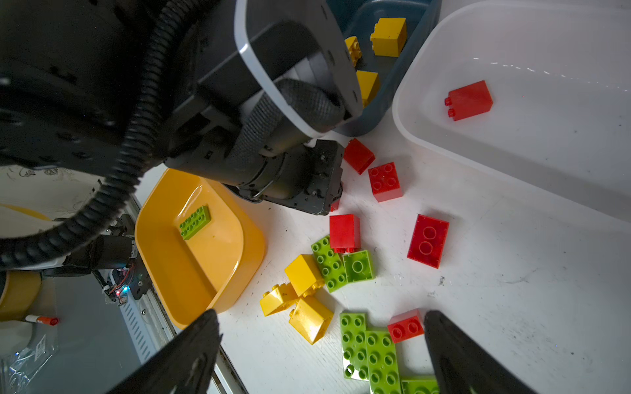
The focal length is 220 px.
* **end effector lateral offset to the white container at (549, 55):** Right: 25.7 cm.
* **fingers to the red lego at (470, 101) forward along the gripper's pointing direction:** 22.4 cm.
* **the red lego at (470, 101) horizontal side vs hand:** Right.
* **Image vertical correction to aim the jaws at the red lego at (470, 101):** Up.
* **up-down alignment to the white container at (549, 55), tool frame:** Up: 10.9 cm.
